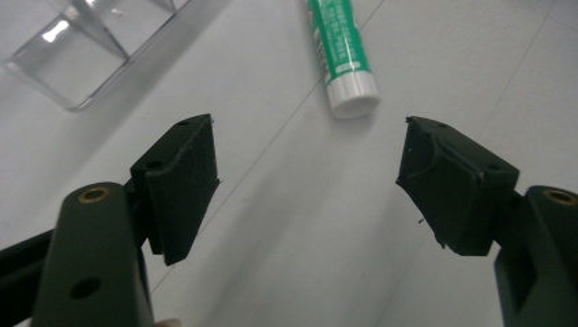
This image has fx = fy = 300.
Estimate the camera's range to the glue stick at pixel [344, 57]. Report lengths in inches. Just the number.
5.8
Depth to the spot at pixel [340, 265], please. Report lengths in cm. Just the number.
14.3
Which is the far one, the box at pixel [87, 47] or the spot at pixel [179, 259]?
box at pixel [87, 47]
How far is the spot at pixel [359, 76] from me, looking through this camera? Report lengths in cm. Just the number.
14.5
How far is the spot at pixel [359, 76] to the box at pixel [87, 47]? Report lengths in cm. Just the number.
16.0
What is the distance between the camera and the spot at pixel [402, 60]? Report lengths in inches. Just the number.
7.0
